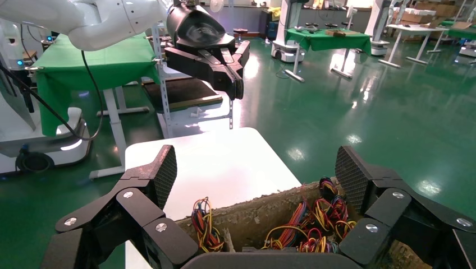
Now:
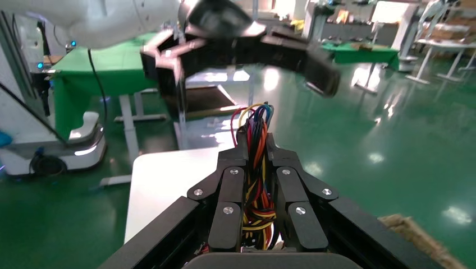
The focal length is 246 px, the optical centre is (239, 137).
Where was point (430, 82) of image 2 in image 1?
[401, 64]
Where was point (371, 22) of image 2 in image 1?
[346, 7]
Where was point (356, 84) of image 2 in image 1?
[333, 70]
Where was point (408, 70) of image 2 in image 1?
[381, 54]
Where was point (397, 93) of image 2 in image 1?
[371, 77]
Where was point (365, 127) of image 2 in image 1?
[342, 110]
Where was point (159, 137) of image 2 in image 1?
[144, 129]
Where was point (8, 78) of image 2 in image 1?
out of view
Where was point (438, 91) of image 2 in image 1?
[409, 73]
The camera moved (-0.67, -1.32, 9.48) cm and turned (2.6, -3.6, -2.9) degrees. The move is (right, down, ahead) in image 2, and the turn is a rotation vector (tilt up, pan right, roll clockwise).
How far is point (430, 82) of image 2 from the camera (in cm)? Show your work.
Same point in image 1: (401, 64)
Lens distortion: small
Corrected for the turn = (401, 64) rotated by (-2.6, 3.6, 2.9) degrees = (425, 82)
Parallax in x = 425 − 430 = -5 px, too small to triangulate
Estimated depth ≈ 436.1 cm
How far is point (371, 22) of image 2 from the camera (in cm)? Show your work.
Same point in image 1: (346, 7)
Lens distortion: small
Corrected for the turn = (346, 7) rotated by (-2.6, 3.6, 2.9) degrees = (369, 23)
Parallax in x = 369 − 371 = -2 px, too small to triangulate
Estimated depth ≈ 612.3 cm
